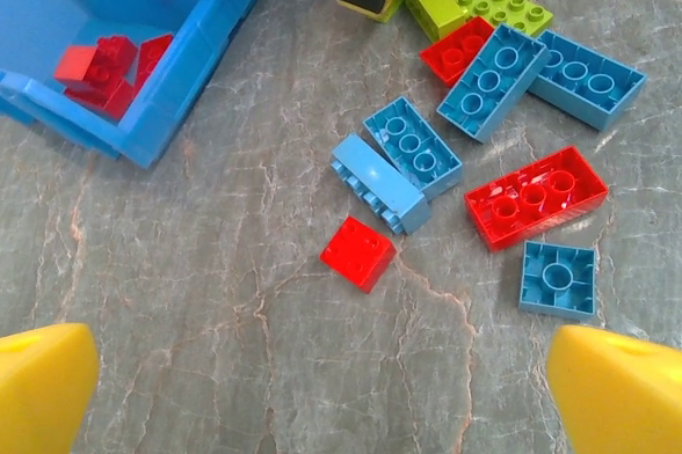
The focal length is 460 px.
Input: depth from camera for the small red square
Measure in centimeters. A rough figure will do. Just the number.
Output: 26
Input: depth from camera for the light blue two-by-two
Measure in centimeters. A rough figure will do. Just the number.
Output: 23
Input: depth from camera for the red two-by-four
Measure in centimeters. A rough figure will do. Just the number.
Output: 25
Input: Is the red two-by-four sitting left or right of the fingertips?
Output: right
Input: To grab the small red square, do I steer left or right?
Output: right
